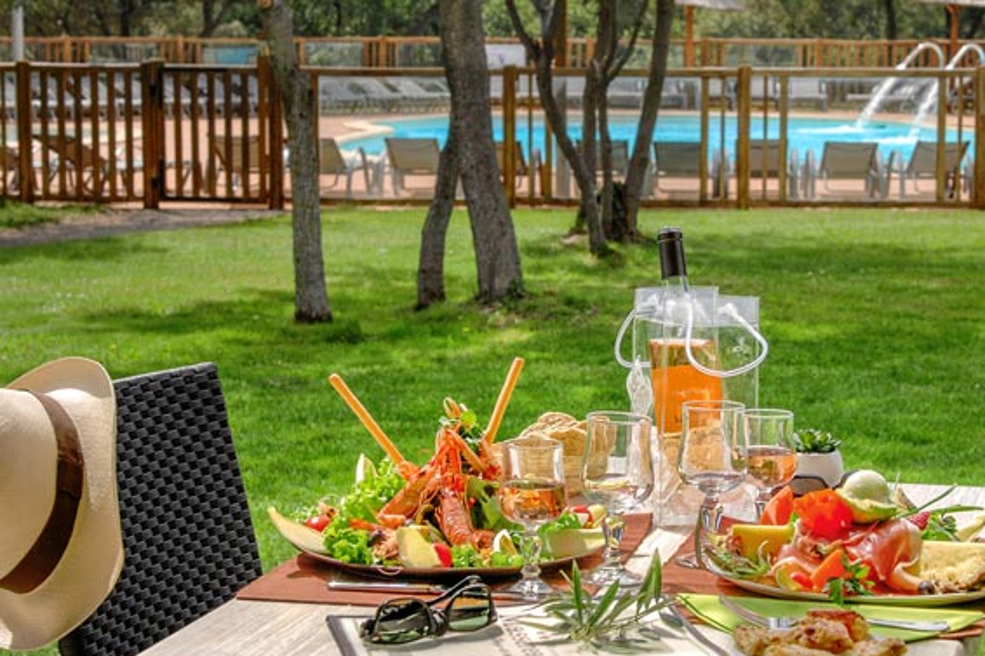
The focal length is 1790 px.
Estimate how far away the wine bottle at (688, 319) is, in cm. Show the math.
Edge pixels: (668, 227), (679, 434)
True size ≈ 37.5 cm
Size in pixels = √((679 − 668)² + (434 − 227)²) = 207 px
Distance = focal length × true size ÷ size in pixels = 1790 × 37.5 ÷ 207 = 324.3 cm
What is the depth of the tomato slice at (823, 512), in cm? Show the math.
Edge pixels: (793, 514), (853, 514)
True size ≈ 9.5 cm
Size in pixels = 853 − 793 = 60 px
Distance = focal length × true size ÷ size in pixels = 1790 × 9.5 ÷ 60 = 283.4 cm
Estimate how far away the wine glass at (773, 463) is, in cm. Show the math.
Edge pixels: (751, 409), (759, 520)
True size ≈ 18.2 cm
Size in pixels = √((759 − 751)² + (520 − 409)²) = 111 px
Distance = focal length × true size ÷ size in pixels = 1790 × 18.2 ÷ 111 = 293.5 cm
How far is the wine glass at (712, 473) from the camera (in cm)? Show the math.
Edge pixels: (702, 401), (702, 567)
True size ≈ 27.0 cm
Size in pixels = 567 − 401 = 166 px
Distance = focal length × true size ÷ size in pixels = 1790 × 27.0 ÷ 166 = 291.1 cm
